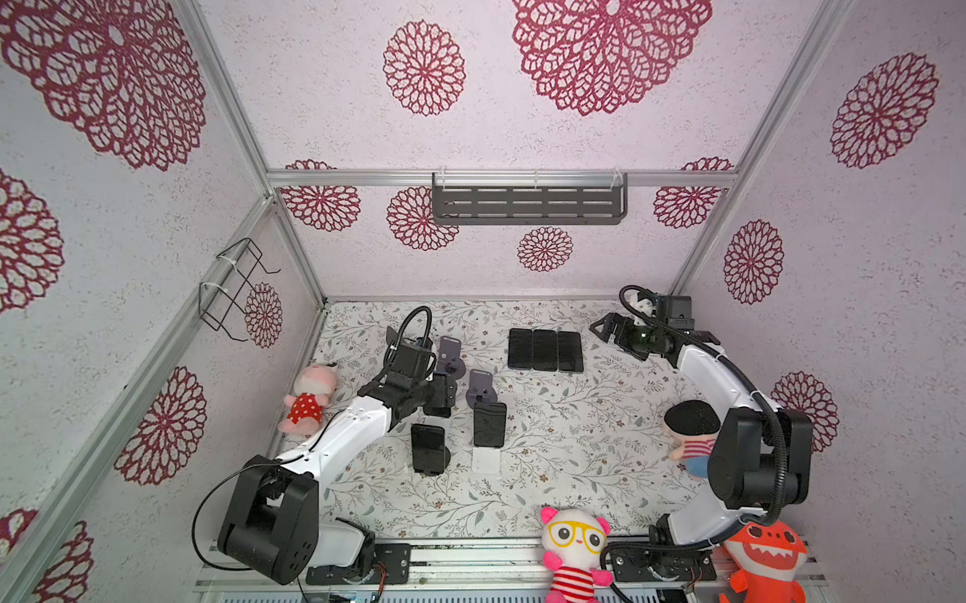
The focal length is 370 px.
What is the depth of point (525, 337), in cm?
112.8
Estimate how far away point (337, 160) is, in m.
0.927
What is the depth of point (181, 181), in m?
0.702
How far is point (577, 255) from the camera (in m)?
1.170
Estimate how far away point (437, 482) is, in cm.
86.2
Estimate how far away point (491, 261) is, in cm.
118.5
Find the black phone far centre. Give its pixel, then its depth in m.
(521, 342), 1.130 m
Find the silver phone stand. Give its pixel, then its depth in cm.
(445, 422), 94.7 cm
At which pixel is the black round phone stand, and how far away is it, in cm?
(447, 457), 90.1 cm
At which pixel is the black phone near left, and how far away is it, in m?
(429, 454), 0.973 m
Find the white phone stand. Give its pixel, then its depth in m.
(485, 461), 0.892 m
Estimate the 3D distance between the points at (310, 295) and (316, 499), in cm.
93.0
